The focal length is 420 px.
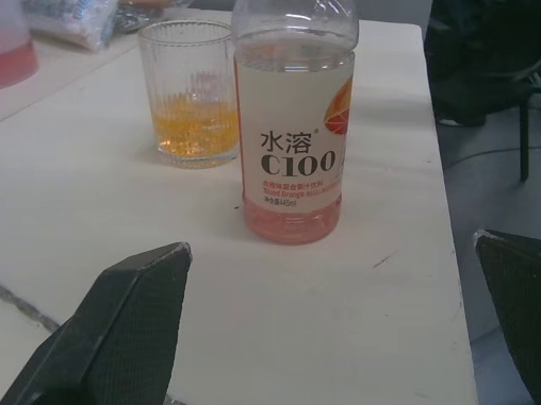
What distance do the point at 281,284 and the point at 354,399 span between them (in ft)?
0.238

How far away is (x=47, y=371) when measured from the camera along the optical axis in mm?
58

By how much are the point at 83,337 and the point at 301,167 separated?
0.535 feet

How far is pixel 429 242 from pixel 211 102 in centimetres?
17.5

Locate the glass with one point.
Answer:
(192, 90)

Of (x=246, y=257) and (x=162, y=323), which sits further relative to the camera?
(x=246, y=257)

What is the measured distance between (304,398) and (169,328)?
109mm

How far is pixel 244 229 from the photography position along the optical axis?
0.266m

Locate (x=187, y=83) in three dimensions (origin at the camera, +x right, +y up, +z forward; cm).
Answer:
(-5.5, 8.0, 28.6)

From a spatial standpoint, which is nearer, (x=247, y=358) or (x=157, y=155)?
(x=247, y=358)

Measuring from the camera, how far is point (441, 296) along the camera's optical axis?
0.216 meters

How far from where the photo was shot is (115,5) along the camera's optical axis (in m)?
0.565

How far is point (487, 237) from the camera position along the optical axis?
0.296 feet

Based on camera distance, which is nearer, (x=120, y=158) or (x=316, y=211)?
(x=316, y=211)

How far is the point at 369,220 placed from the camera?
271mm

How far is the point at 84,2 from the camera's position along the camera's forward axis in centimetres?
54.2

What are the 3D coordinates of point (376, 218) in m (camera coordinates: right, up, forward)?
(0.069, -0.010, 0.272)

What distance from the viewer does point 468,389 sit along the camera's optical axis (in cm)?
17.3
